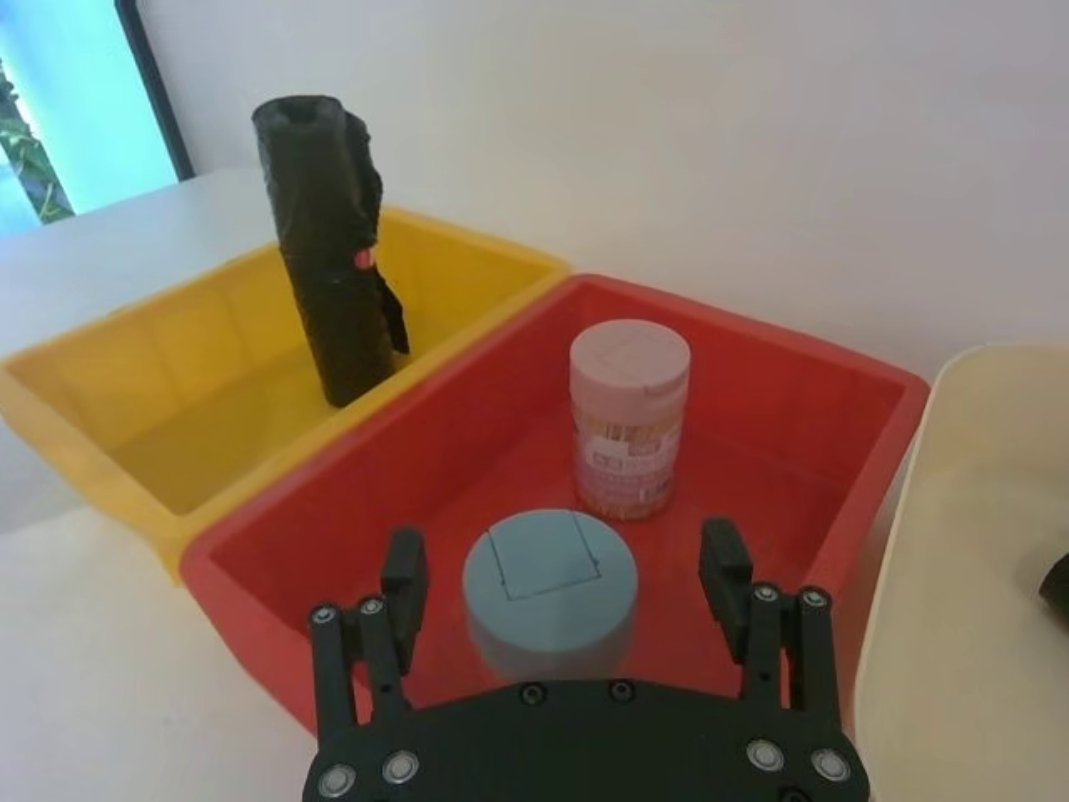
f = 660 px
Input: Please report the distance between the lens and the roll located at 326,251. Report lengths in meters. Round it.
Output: 0.31 m, roughly.
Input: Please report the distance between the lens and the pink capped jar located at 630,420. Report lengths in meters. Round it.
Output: 0.26 m, roughly.
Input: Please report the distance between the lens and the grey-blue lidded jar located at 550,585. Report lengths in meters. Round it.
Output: 0.18 m, roughly.
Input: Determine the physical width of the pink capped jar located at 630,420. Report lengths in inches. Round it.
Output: Around 2 in across.
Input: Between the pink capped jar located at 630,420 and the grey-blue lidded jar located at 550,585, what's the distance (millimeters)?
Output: It's about 98 mm.
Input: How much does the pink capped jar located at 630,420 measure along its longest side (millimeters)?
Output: It comes to about 90 mm.
